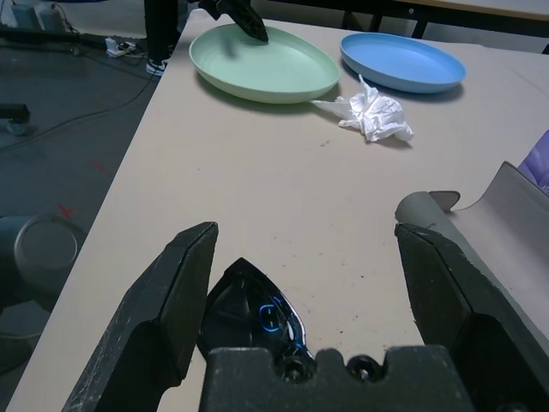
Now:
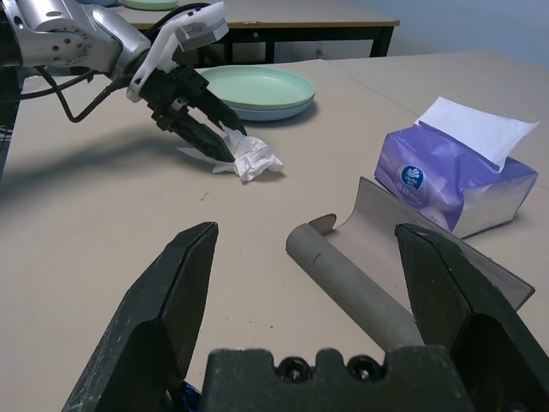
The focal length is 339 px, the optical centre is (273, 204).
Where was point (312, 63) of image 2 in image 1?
[469, 48]
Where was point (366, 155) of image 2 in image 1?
[509, 151]
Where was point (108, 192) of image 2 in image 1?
[240, 118]
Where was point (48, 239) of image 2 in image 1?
[184, 141]
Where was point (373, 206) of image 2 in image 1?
[508, 197]
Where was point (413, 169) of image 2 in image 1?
out of view
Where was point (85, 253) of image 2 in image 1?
[210, 161]
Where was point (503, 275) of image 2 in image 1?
out of view
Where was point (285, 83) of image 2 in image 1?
[433, 60]
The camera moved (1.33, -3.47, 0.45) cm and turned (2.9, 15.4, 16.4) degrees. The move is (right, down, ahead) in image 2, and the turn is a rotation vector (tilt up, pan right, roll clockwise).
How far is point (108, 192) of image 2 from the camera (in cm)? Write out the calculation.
In image 1: (240, 118)
Lens distortion: small
Without the rotation = (240, 118) rotated by (-2.9, -15.4, -16.4) degrees = (123, 157)
Shift in y = 157 - 192 = -35 px
Pixels from centre = 157 - 204 = -47 px
Depth = (focal length × move down - pixels from centre × move ahead) / shift = (339 × (-3.47) - (-47) × 0.45) / (-35) = (-1176.33 - (-21.15)) / (-35) = -1155.18 / (-35) = 33.0 cm
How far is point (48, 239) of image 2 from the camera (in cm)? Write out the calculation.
In image 1: (184, 141)
Lens distortion: small
Without the rotation = (184, 141) rotated by (-2.9, -15.4, -16.4) degrees = (64, 197)
Shift in y = 197 - 239 = -42 px
Pixels from centre = 197 - 204 = -7 px
Depth = (focal length × move down - pixels from centre × move ahead) / shift = (339 × (-3.47) - (-7) × 0.45) / (-42) = (-1176.33 - (-3.15)) / (-42) = -1173.18 / (-42) = 27.9 cm
